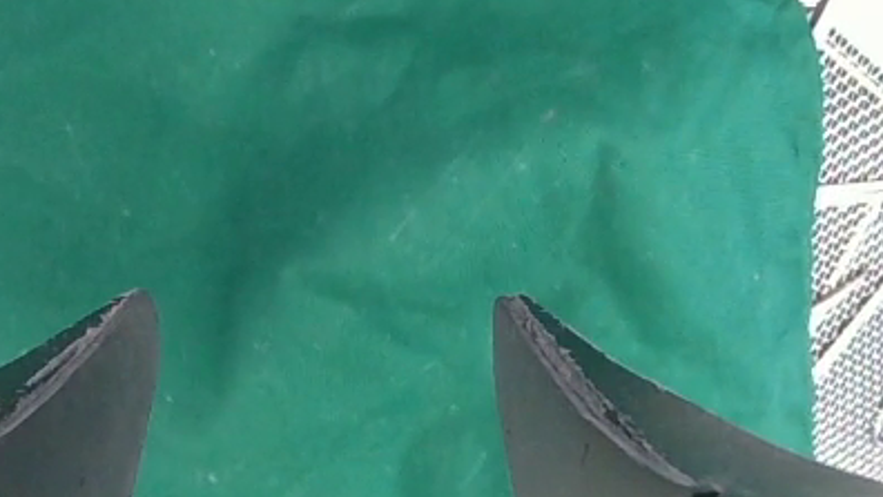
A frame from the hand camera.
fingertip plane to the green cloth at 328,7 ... 14 centimetres
